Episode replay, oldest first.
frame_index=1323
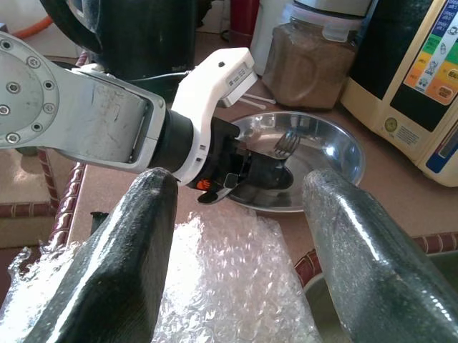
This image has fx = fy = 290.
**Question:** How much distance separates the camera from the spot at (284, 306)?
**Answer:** ~174 mm

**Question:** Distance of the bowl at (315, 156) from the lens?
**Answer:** ~341 mm

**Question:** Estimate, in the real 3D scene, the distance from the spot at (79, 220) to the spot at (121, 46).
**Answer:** ~251 mm

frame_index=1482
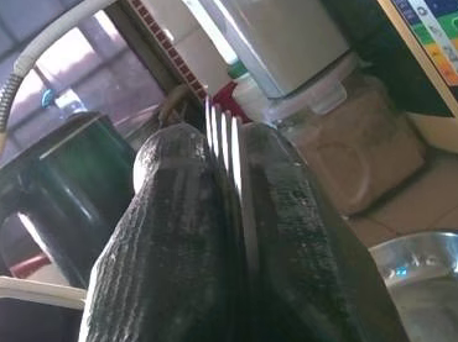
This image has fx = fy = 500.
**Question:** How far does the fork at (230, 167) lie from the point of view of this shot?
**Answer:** ~75 mm

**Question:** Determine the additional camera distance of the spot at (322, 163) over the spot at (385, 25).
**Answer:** ~85 mm

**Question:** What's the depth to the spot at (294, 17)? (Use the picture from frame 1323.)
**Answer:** ~429 mm

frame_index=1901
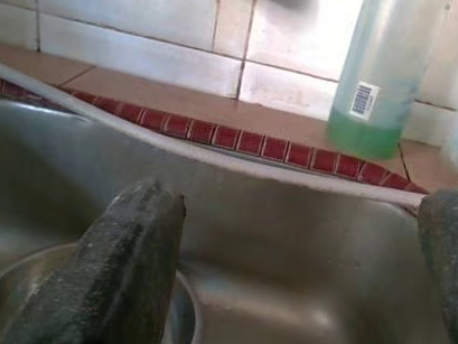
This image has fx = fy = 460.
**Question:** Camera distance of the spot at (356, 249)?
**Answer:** ~338 mm

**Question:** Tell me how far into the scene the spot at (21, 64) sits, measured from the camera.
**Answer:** ~398 mm

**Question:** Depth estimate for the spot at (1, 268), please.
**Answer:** ~397 mm

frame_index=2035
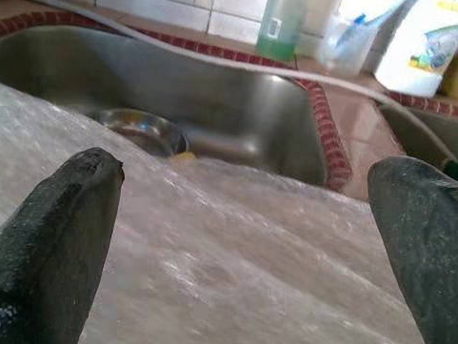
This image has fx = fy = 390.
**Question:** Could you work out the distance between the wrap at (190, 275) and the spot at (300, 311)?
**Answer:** ~52 mm

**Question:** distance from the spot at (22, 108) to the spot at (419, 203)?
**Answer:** ~245 mm

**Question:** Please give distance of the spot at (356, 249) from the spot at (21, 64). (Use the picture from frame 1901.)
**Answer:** ~322 mm

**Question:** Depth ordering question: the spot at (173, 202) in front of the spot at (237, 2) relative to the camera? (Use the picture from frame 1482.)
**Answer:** yes

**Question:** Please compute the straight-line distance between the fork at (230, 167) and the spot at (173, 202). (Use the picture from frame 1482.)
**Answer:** ~12 mm

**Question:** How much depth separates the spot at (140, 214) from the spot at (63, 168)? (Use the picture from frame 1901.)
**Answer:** ~306 mm

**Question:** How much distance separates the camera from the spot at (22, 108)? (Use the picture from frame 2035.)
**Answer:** ~244 mm

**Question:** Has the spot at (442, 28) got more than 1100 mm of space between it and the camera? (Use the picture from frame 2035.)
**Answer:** no

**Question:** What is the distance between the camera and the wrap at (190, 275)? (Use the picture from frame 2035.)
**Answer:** ~180 mm

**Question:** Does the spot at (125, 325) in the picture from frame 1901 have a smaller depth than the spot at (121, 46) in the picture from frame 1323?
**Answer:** yes

